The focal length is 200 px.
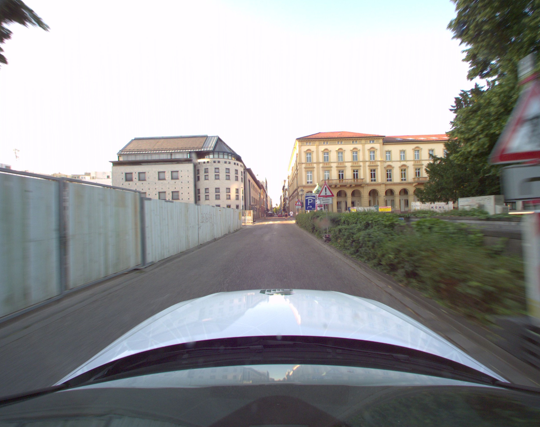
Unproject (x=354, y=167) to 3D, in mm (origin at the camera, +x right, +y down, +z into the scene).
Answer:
(18688, -10005, 44421)

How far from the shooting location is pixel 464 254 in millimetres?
3043

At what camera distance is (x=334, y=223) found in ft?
35.6

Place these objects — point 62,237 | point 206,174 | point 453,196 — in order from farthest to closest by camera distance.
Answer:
1. point 206,174
2. point 453,196
3. point 62,237

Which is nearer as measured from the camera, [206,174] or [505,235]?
[505,235]

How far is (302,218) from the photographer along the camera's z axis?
17.2m

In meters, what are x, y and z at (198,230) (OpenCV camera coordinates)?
(-3.48, 0.80, 9.95)

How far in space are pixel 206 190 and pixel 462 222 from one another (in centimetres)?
3558

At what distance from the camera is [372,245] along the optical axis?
517 centimetres

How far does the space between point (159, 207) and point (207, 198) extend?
103 feet

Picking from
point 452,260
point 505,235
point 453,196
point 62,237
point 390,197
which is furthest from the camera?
point 390,197

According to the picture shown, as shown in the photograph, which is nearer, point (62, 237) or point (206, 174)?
point (62, 237)

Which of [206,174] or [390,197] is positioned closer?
[206,174]

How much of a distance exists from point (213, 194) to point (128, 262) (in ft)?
107

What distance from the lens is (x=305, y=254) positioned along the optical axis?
739 centimetres

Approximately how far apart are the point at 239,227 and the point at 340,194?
35049 millimetres

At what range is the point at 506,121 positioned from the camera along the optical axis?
187cm

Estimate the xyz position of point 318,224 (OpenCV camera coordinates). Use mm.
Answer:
(2735, 596, 11383)

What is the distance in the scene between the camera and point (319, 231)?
451 inches

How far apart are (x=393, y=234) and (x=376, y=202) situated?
48784mm

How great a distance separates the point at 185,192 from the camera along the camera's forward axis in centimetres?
3662

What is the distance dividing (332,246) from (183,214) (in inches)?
251

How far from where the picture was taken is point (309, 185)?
147 feet
